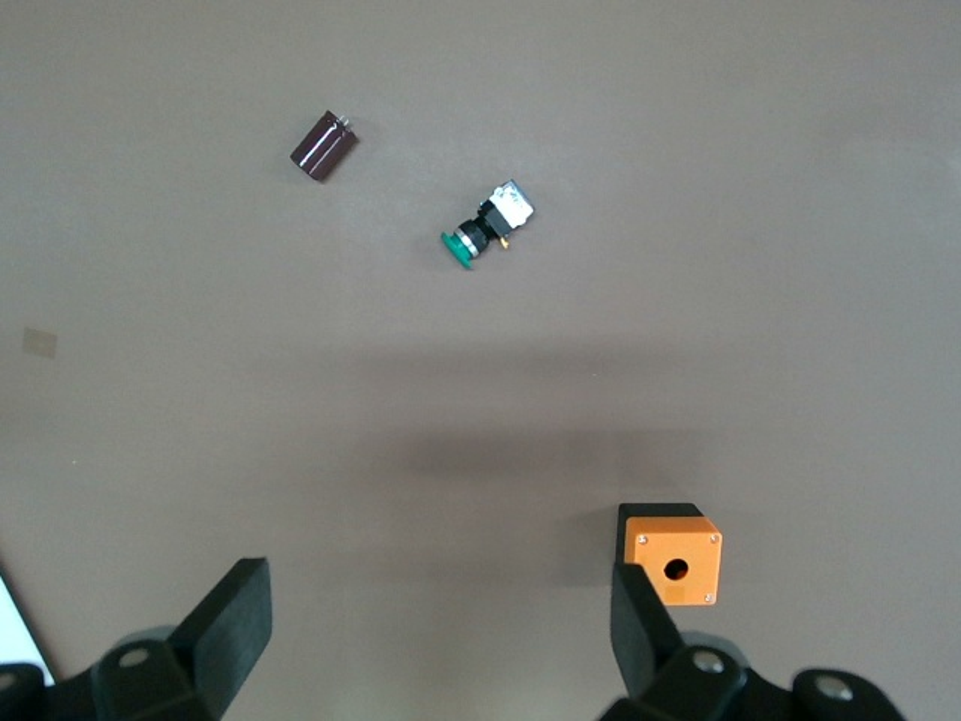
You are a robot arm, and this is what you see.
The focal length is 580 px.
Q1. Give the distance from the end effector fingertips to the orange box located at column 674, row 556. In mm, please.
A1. About 411 millimeters.

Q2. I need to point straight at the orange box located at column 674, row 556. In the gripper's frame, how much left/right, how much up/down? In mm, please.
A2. Right 184 millimeters and down 152 millimeters.

